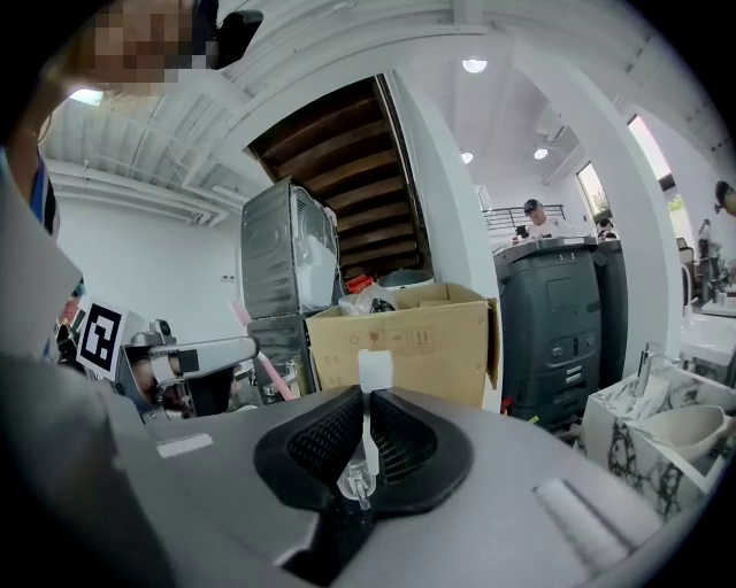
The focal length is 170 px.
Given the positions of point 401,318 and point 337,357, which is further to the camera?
point 337,357

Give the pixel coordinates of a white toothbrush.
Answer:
(375, 368)

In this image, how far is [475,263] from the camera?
571mm

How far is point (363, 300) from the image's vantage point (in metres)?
0.72

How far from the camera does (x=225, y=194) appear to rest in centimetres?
145.6

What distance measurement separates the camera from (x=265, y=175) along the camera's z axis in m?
1.41

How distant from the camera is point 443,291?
892 mm

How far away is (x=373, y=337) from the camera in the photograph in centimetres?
44.7

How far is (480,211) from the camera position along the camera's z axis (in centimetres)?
55.6

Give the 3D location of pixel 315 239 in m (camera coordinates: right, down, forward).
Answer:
(-0.326, -0.356, 1.028)

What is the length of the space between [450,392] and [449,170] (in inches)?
31.85

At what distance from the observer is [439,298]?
2.937 feet

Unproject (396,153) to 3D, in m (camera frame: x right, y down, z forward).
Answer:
(0.253, -1.292, 1.295)

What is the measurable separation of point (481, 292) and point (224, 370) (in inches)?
27.80

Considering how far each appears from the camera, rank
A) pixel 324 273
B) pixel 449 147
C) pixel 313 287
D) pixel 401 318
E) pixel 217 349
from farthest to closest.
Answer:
1. pixel 324 273
2. pixel 313 287
3. pixel 449 147
4. pixel 401 318
5. pixel 217 349

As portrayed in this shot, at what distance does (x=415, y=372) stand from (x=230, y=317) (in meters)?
2.67

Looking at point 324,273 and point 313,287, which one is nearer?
point 313,287

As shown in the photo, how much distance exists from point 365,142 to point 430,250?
153.1cm
